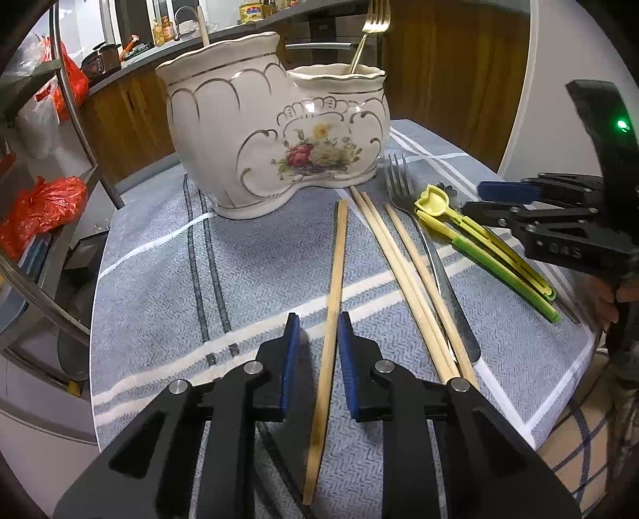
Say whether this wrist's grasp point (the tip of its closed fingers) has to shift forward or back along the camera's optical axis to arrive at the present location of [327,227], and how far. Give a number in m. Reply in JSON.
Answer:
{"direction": "forward", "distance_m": 0.046}

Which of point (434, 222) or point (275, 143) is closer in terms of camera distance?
point (275, 143)

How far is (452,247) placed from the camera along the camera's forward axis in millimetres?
158

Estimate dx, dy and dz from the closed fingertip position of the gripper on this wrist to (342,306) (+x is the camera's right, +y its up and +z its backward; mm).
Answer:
(15, 10, -7)

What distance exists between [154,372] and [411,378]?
0.14 m

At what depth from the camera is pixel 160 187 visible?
23.3 cm

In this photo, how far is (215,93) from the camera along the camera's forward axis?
4.12 inches

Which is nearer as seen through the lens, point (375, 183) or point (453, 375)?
point (453, 375)

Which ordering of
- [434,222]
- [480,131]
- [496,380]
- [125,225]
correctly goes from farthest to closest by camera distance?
[480,131], [125,225], [434,222], [496,380]

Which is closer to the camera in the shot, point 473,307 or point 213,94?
point 213,94

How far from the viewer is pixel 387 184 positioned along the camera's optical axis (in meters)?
0.20

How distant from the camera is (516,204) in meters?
0.12

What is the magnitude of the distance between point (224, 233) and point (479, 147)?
18.80 inches

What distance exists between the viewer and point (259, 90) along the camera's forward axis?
4.51 inches

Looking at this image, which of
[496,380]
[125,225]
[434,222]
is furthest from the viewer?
[125,225]

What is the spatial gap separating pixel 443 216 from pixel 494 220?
4.3 centimetres

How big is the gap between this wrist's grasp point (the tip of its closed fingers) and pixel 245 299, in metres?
0.05

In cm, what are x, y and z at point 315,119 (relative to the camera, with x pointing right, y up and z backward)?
(-0.1, 9.7, -14.8)

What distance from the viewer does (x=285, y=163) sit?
6.31 inches

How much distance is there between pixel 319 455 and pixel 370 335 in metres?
0.07

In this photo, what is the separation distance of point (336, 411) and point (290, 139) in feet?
0.53

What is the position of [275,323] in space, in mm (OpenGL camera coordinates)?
(-23, -34, -134)

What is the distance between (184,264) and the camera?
0.16 metres

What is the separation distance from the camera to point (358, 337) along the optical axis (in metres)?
0.10

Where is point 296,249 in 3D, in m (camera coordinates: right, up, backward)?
(-0.014, 0.009, -0.166)

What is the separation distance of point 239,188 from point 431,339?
0.15 meters

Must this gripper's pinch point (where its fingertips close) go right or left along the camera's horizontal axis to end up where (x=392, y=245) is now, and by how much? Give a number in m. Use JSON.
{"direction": "right", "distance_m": 0.051}
